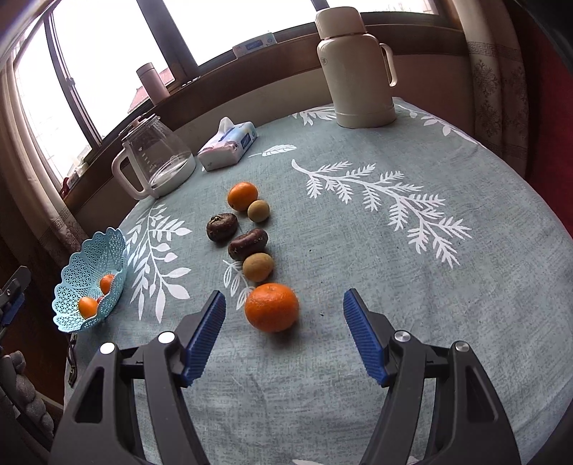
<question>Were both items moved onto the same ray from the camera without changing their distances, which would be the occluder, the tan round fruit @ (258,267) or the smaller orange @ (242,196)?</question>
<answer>The tan round fruit</answer>
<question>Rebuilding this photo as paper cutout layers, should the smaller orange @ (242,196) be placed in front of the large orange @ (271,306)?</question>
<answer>No</answer>
